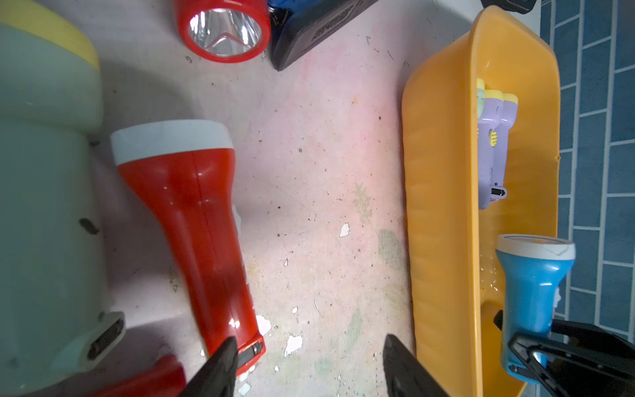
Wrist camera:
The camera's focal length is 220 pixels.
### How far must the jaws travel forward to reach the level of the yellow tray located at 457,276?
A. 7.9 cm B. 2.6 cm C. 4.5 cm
A. 7.9 cm

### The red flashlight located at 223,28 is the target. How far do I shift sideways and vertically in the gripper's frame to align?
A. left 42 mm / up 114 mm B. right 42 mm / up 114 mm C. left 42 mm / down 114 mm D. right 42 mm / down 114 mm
A. left 42 mm / up 114 mm

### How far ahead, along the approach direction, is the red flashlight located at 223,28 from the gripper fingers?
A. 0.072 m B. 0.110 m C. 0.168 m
A. 0.072 m

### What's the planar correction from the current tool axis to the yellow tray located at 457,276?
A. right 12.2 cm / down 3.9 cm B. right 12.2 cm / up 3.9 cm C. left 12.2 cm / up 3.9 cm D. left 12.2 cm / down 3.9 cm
A. right 12.2 cm / down 3.9 cm

